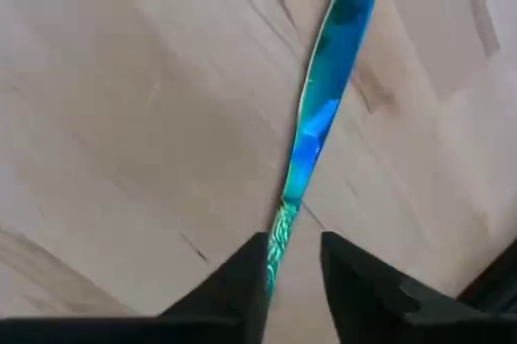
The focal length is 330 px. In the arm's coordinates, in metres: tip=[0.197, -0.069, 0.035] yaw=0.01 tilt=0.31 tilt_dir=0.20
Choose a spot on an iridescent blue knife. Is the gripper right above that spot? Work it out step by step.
Iridescent blue knife: pixel (316, 122)
Where the gripper would land: (253, 197)
Error right in the image: about 0.028 m
Error up in the image: about 0.033 m
Image right, in the arm's axes = (cos(yaw), sin(yaw)) = (cos(0.01), sin(0.01)) = (1.000, 0.010)
Image up, in the arm's axes = (-sin(yaw), cos(yaw)) = (-0.010, 1.000)
Move = error right * image right + error up * image up = 0.028 * (1.000, 0.010) + 0.033 * (-0.010, 1.000) = (0.028, 0.033) m
New position = tip + move = (0.197, -0.069) + (0.028, 0.033) = (0.225, -0.036) m
Distance to move = sqrt(0.028^2 + 0.033^2) = 0.043 m
Lined up (within 0.02 m)? 0.043 >= 0.02, so no
